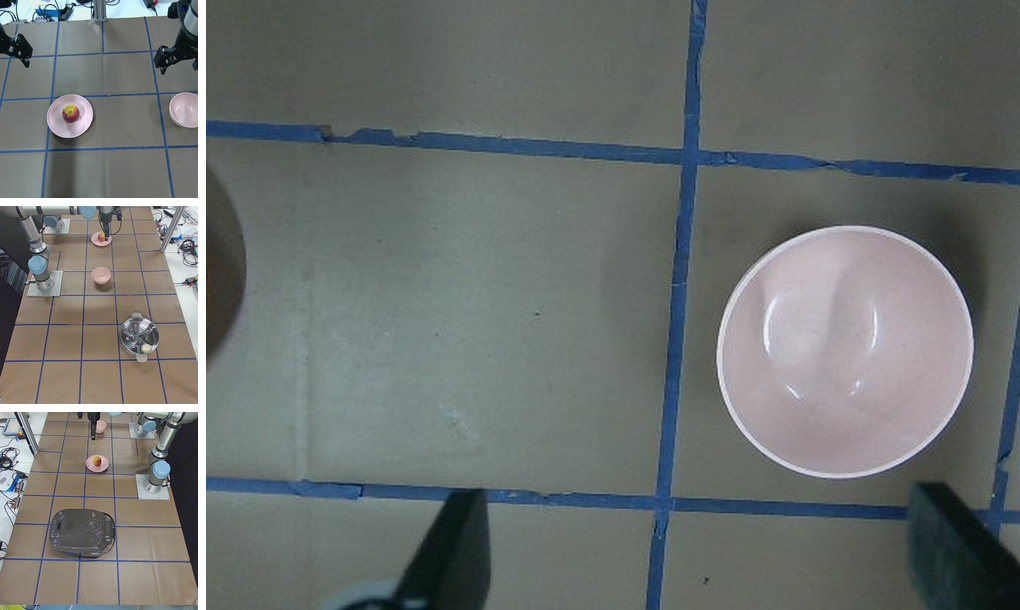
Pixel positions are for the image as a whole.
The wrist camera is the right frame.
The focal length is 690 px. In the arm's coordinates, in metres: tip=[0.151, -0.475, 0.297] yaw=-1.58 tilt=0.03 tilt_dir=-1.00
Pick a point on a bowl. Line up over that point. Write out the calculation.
Bowl: at (848, 349)
Spot straight below the gripper: (649, 307)
Gap right in the picture: about 0.131 m
Gap up in the picture: about -0.030 m
Picture right, in the arm's axes = (cos(yaw), sin(yaw)) = (cos(-1.58), sin(-1.58)) = (-0.009, -1.000)
Picture up, in the arm's axes = (-sin(yaw), cos(yaw)) = (1.000, -0.009)
Move = gap right * picture right + gap up * picture up = 0.131 * (-0.009, -1.000) + (-0.030) * (1.000, -0.009) = (-0.031, -0.131) m
New position = tip + move = (0.151, -0.475) + (-0.031, -0.131) = (0.120, -0.606) m
Length of the move = sqrt((-0.031)^2 + (-0.131)^2) = 0.135 m
Already lined up (within 0.02 m)? 0.135 >= 0.02, so no
